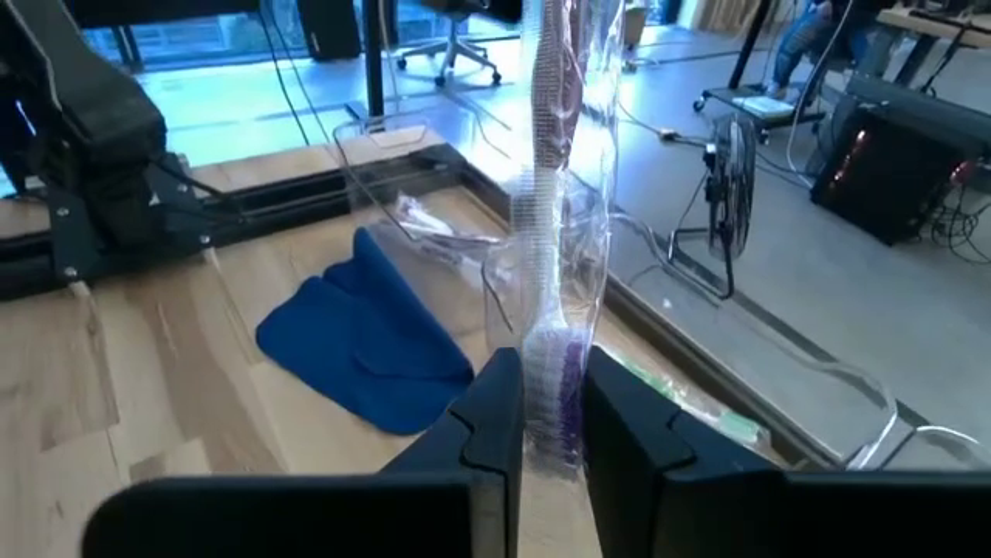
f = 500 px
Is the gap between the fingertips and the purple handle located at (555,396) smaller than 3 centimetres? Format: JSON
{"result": true}

